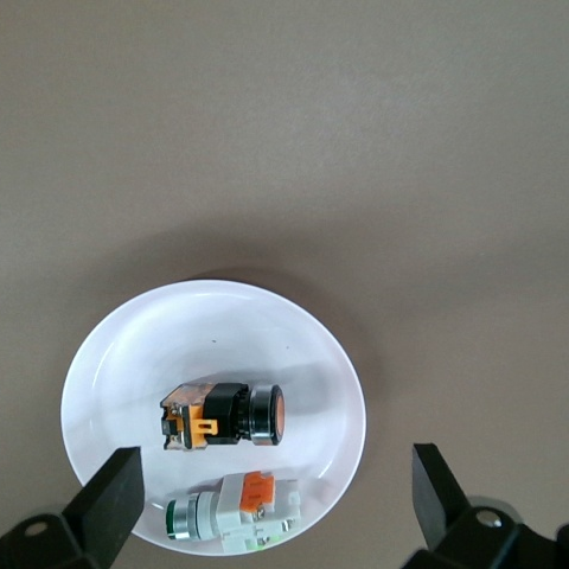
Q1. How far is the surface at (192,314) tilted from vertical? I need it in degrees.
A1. 88

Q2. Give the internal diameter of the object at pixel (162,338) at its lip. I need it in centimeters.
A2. 18

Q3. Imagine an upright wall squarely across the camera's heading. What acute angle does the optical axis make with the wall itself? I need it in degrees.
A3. 12

